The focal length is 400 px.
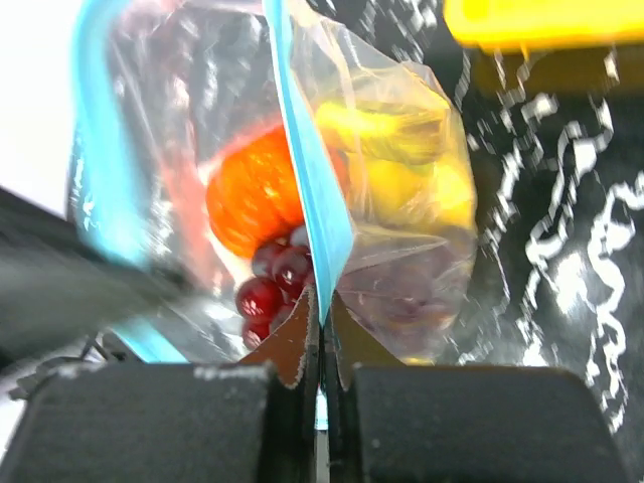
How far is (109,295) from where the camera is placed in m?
0.13

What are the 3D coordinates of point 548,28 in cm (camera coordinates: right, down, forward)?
(13.9, -13.5, 24.2)

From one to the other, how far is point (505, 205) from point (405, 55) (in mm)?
159

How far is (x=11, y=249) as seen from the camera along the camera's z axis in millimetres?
114

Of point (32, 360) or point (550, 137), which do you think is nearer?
point (32, 360)

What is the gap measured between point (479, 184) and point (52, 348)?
300 millimetres

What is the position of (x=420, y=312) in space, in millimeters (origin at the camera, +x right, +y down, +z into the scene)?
(76, 54, 317)

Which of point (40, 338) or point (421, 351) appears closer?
point (40, 338)

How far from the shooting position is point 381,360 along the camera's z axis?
0.08m

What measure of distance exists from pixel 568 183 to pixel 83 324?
31.4 cm

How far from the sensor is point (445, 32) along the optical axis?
331 mm

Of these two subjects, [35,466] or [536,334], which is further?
[536,334]

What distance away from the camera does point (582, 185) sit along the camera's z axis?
0.28 metres

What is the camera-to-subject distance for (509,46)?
1.005 feet

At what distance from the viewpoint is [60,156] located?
2.050 feet

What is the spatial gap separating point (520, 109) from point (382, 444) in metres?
0.33

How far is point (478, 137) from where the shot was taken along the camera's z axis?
0.32 m

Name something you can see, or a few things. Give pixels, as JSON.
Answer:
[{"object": "orange-red fruit", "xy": [253, 192]}]
